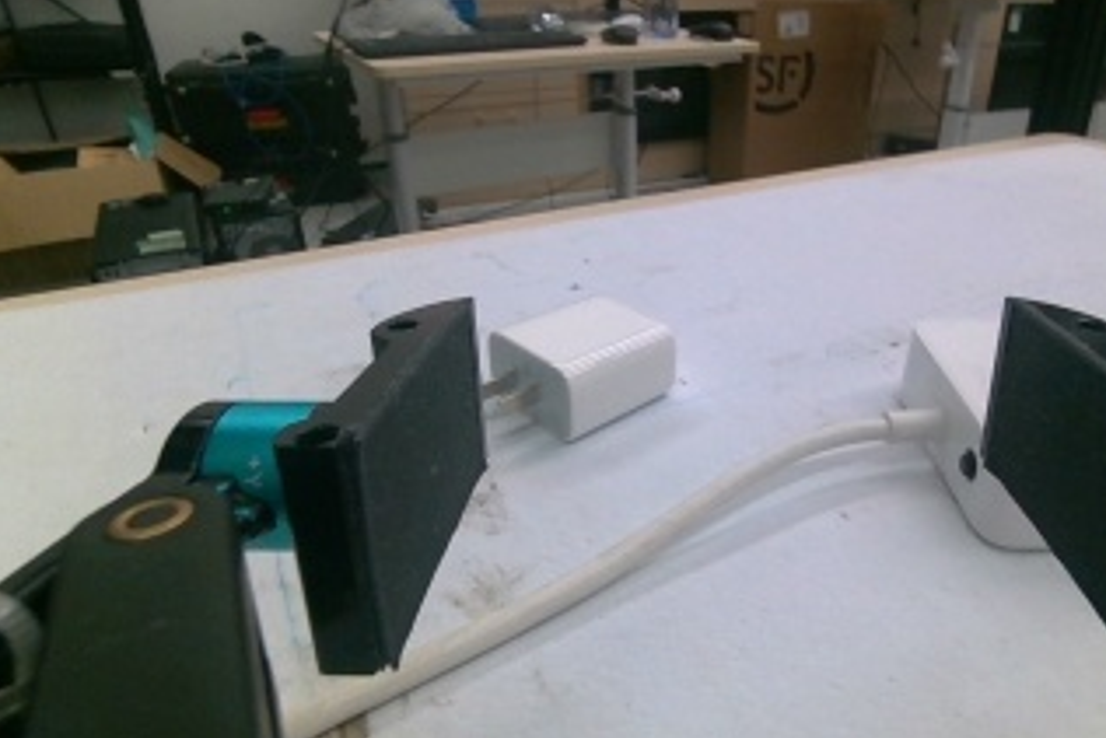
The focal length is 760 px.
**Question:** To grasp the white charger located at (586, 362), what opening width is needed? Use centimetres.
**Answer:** Maybe 5.5 centimetres.

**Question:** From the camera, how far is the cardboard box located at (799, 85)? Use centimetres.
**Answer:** 263.9 centimetres, roughly.

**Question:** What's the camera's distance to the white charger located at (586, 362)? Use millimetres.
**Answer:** 246 millimetres from the camera.

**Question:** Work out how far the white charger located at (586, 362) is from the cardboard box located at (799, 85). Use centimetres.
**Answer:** Somewhere around 259.7 centimetres.

